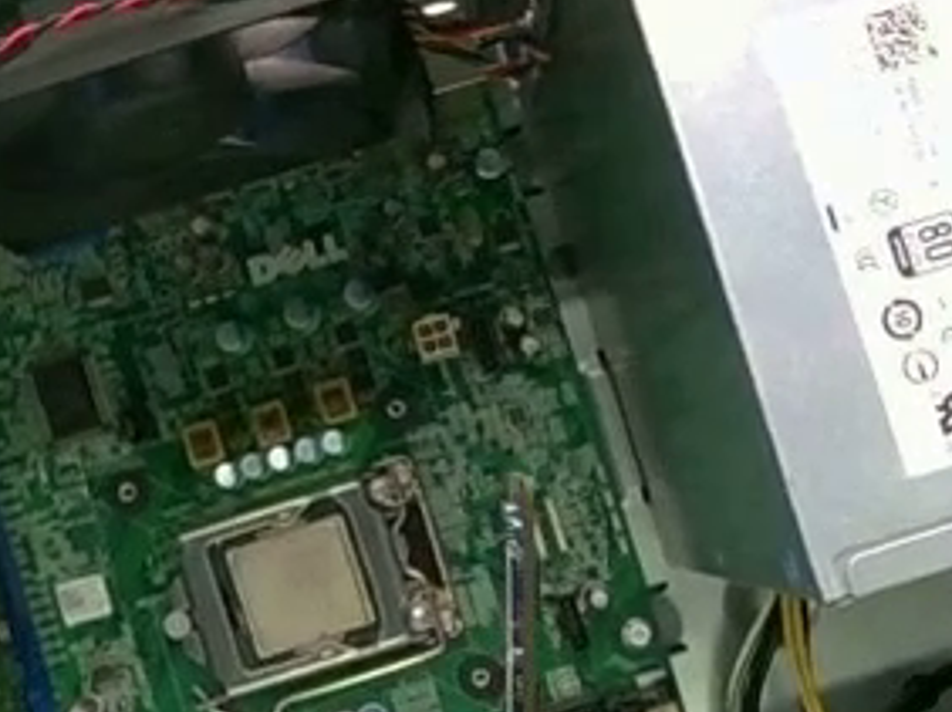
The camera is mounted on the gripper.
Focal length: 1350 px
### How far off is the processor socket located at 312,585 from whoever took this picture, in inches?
13.7 inches.

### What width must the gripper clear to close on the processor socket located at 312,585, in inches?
1.8 inches.

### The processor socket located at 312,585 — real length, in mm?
67 millimeters.

